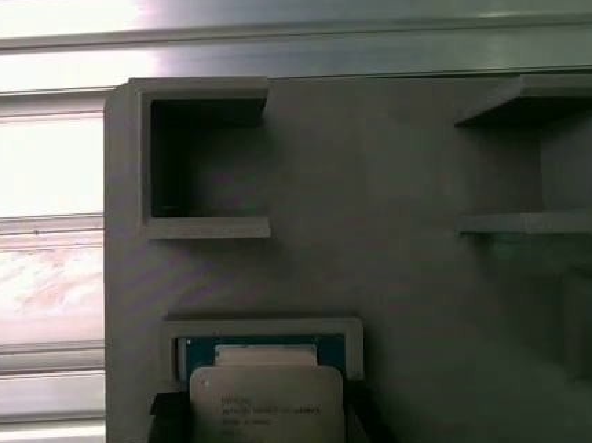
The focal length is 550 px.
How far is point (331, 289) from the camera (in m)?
0.167
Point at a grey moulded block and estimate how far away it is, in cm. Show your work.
Pixel: (584, 132)
Endpoints: (558, 76), (558, 233)
Apparent size = 233 - 76 = 157 px
Physical size ≈ 3.8 cm
Depth = focal length * physical size / apparent size = 550 * 3.8 / 157 = 13.3 cm
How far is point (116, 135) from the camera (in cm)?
16.8
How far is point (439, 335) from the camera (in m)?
0.167
